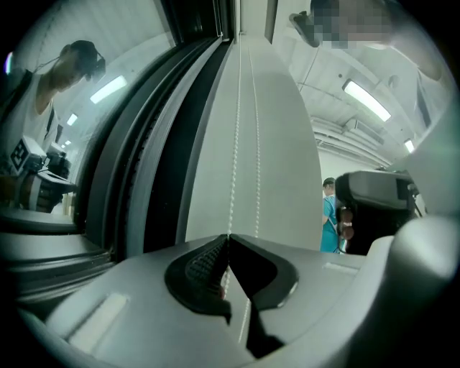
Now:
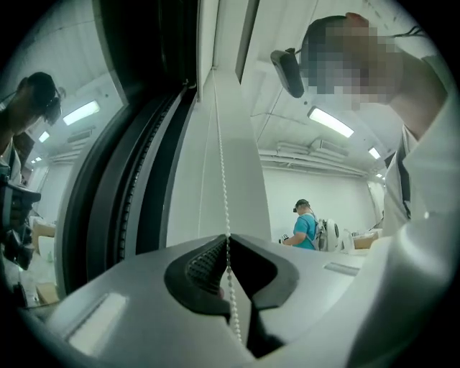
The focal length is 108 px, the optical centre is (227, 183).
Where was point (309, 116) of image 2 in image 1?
[344, 89]
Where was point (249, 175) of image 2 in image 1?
[288, 97]
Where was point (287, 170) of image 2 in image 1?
[318, 149]
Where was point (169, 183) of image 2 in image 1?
[212, 91]
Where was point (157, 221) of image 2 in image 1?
[198, 112]
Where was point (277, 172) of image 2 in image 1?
hidden
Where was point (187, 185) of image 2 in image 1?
[228, 98]
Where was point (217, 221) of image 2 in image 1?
[259, 124]
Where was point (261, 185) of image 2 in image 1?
[302, 106]
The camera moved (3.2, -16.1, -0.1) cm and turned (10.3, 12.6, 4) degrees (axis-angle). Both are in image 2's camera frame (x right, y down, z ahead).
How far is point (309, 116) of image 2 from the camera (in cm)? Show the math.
Match in image 1: (344, 89)
Lens distortion: too large to triangulate
Depth by eye ≈ 112.4 cm
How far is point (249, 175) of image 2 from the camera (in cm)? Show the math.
Match in image 1: (288, 97)
Lens distortion: too large to triangulate
Depth by eye ≈ 27.5 cm
